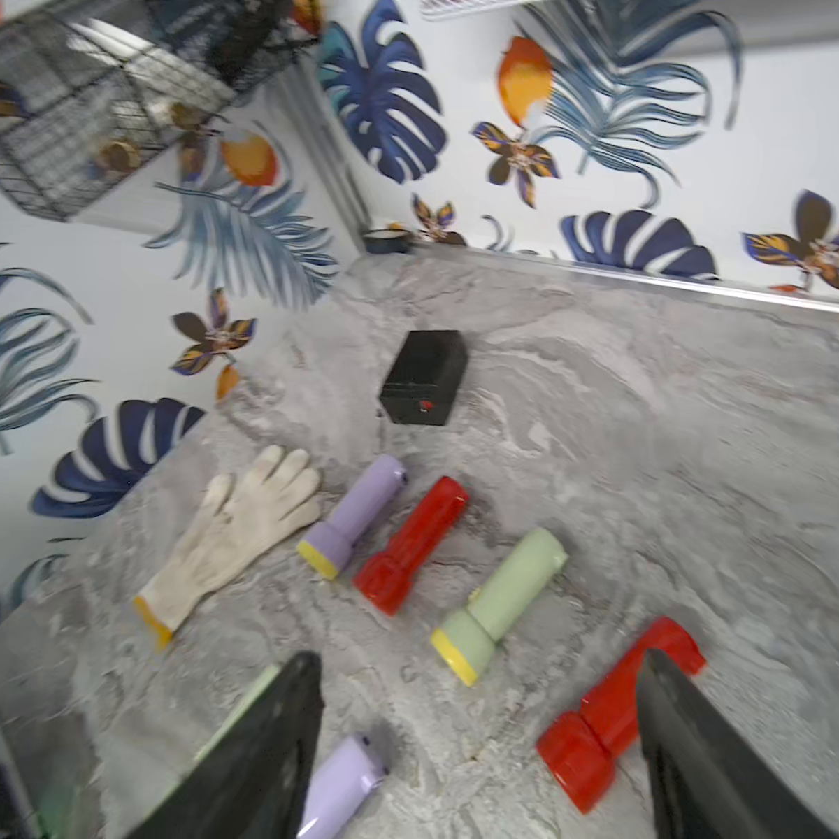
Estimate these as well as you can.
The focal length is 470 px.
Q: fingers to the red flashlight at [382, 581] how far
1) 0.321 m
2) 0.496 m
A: 1
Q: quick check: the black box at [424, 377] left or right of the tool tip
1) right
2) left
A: 2
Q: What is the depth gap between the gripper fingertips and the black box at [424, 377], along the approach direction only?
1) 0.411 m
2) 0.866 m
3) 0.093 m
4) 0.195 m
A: 1
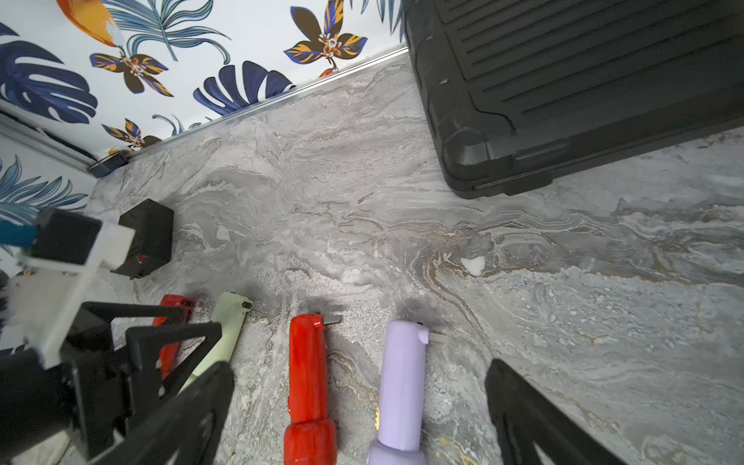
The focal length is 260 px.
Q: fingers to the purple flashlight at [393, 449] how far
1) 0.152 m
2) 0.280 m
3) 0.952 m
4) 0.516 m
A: 1
